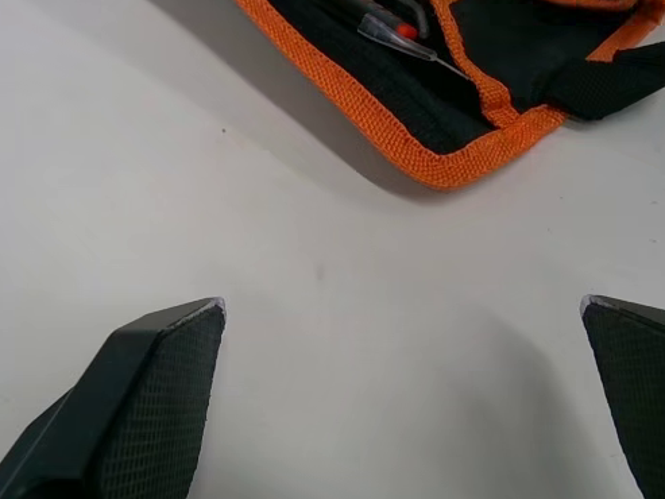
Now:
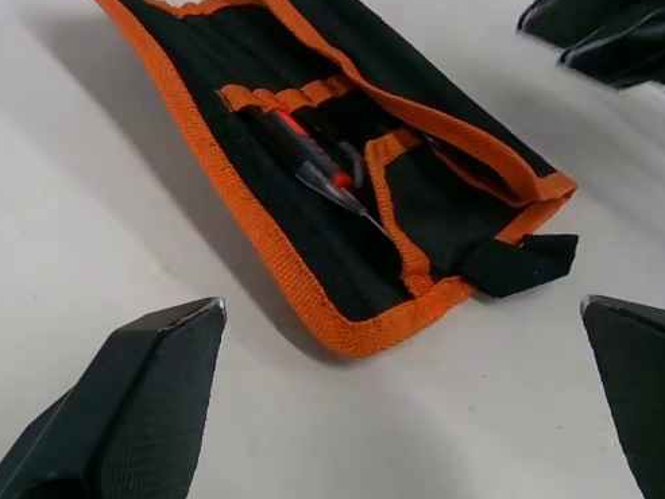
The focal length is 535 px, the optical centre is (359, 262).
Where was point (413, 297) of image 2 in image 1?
[499, 128]
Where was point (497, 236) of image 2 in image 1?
[588, 57]
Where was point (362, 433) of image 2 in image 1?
[466, 256]
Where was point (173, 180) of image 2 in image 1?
[239, 59]
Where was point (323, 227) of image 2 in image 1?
[394, 71]
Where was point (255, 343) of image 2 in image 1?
[344, 187]
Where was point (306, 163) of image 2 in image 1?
[367, 16]
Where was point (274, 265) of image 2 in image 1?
[350, 111]
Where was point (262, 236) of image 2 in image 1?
[333, 86]
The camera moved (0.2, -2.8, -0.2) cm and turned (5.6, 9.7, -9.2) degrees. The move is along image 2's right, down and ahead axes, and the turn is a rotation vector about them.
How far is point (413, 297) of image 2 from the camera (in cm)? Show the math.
Same point in image 1: (499, 128)
Lens distortion: small
Corrected for the turn = (499, 128) rotated by (-5.6, -9.7, 9.2) degrees = (419, 201)
Shift in y = 201 - 297 = -96 px
Pixels from centre = 201 - 262 = -61 px
Depth = (focal length * move down - pixels from centre * move ahead) / shift = (535 * (-2.8) - (-61) * (-0.2)) / (-96) = (-1498 - 12.2) / (-96) = -1510.2 / (-96) = 15.7 cm
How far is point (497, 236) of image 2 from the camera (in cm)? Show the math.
Same point in image 1: (588, 57)
Lens distortion: small
Corrected for the turn = (588, 57) rotated by (-5.6, -9.7, 9.2) degrees = (505, 153)
Shift in y = 153 - 236 = -83 px
Pixels from centre = 153 - 262 = -109 px
Depth = (focal length * move down - pixels from centre * move ahead) / shift = (535 * (-2.8) - (-109) * (-0.2)) / (-83) = (-1498 - 21.8) / (-83) = -1519.8 / (-83) = 18.3 cm
